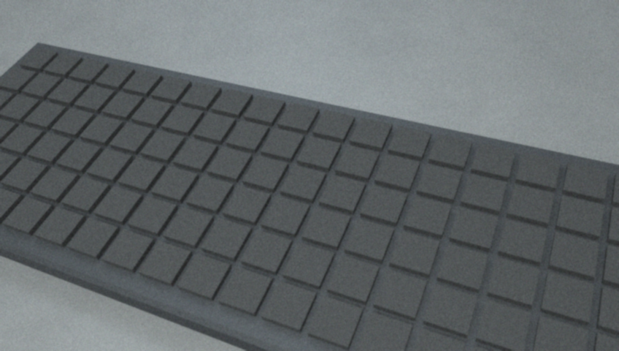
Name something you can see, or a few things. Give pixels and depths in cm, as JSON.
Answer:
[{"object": "keyboard", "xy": [301, 215], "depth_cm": 24.1}]

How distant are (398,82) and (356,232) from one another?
0.114 metres

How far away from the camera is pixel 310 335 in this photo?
20.7 centimetres

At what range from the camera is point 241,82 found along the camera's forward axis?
0.328m

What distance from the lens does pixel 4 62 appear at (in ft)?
1.203

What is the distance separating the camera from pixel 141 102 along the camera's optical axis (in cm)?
30.3

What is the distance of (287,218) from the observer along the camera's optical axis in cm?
24.1

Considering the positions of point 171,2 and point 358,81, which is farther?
point 171,2

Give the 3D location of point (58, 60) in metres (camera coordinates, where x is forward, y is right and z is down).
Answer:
(0.333, -0.148, -0.068)

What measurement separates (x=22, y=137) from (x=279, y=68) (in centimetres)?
14.4

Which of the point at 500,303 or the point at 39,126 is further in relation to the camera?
the point at 39,126

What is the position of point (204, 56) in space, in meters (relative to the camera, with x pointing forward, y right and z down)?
(0.348, -0.065, -0.073)

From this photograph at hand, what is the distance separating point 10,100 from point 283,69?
0.507ft

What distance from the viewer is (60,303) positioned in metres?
0.246

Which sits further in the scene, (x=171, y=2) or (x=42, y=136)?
(x=171, y=2)

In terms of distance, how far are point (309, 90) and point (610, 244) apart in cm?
17.0

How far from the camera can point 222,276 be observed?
0.226 m

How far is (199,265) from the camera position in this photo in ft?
0.755
